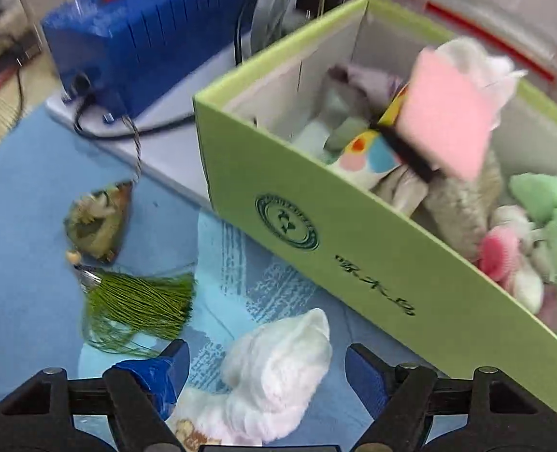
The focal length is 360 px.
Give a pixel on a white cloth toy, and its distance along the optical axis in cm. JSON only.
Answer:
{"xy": [282, 369], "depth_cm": 11.2}

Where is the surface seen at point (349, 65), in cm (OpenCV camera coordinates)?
(4.4, -10.1, 20.7)

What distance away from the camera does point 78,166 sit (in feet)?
0.779

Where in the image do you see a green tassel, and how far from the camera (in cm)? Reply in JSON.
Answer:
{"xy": [143, 301], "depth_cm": 19.1}

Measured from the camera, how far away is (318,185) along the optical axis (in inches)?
4.86

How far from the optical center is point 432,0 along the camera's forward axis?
235mm

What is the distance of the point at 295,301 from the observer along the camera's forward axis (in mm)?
199

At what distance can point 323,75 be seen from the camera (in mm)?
208

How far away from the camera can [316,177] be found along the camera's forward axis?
0.121 metres

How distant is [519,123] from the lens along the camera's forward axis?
189 millimetres

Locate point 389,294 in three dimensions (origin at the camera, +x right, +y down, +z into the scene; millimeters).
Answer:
(47, 29, 145)

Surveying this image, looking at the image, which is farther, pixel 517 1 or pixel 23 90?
pixel 23 90

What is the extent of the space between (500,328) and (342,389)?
0.318 feet

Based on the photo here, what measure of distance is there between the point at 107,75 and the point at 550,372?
0.289 metres

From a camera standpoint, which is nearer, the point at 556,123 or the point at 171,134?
the point at 556,123

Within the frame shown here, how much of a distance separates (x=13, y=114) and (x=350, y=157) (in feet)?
1.082

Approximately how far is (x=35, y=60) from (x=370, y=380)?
0.460 meters

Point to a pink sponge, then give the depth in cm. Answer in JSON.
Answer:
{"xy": [447, 109], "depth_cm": 14.7}

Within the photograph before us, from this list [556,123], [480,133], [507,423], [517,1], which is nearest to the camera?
[507,423]

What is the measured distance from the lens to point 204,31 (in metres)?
0.249

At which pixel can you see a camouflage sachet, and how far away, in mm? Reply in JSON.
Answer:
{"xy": [99, 224], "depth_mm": 188}

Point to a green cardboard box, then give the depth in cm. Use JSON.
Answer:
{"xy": [316, 196], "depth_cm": 12.8}
